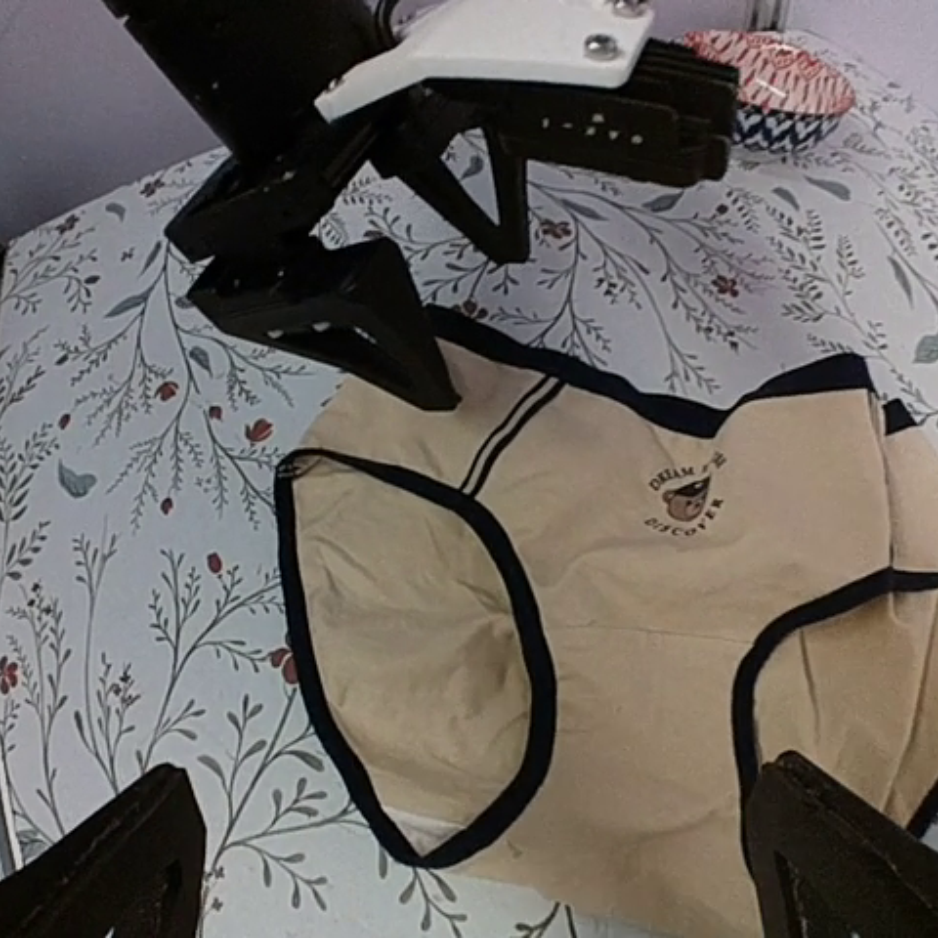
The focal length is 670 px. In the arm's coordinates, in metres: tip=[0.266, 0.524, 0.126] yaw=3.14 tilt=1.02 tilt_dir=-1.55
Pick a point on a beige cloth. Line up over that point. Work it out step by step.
Beige cloth: at (585, 595)
Where the gripper would land: (494, 827)
Gap right in the image ≈ 0.033 m
Gap up in the image ≈ 0.077 m
Image right, in the arm's axes = (cos(yaw), sin(yaw)) = (cos(3.14), sin(3.14)) = (-1.000, 0.002)
Image up, in the arm's axes = (-sin(yaw), cos(yaw)) = (-0.002, -1.000)
Move = gap right × image right + gap up × image up = 0.033 × (-1.000, 0.002) + 0.077 × (-0.002, -1.000) = (-0.033, -0.077) m
Goal = tip + move = (0.266, 0.524) + (-0.033, -0.077) = (0.233, 0.447) m
Length of the move = √((-0.033)² + (-0.077)²) = 0.084 m
Lined up already (within 0.02 m)? 0.084 ≥ 0.02, so no
